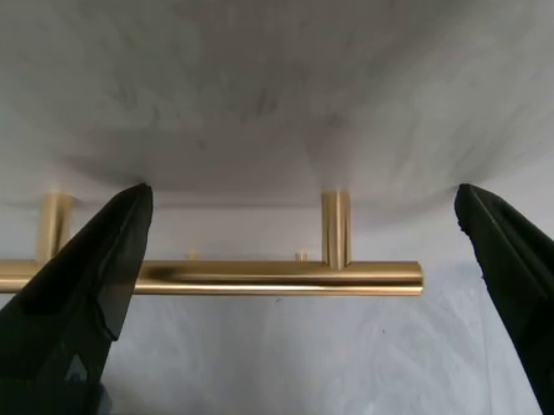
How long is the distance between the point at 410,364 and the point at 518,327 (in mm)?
442

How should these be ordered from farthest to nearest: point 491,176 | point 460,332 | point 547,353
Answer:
point 460,332 → point 491,176 → point 547,353

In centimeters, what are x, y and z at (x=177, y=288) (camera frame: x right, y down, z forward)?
(-3.2, 2.6, 13.1)

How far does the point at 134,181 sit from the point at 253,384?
0.429m

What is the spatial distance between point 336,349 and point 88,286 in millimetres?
447

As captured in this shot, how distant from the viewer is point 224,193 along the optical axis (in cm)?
14.2

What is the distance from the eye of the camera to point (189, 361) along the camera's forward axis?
49.8cm

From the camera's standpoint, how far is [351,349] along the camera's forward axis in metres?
0.490

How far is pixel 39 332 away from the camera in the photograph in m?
0.073

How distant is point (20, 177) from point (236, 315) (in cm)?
40.6

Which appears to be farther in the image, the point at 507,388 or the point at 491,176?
the point at 507,388

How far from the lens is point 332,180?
13.0 cm

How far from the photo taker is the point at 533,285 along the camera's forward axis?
9.0 centimetres

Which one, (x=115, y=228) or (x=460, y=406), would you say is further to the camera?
(x=460, y=406)

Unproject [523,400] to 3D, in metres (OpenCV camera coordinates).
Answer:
(0.316, 0.248, 0.519)

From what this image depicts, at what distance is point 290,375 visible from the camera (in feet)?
1.621

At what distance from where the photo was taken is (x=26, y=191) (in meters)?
0.137
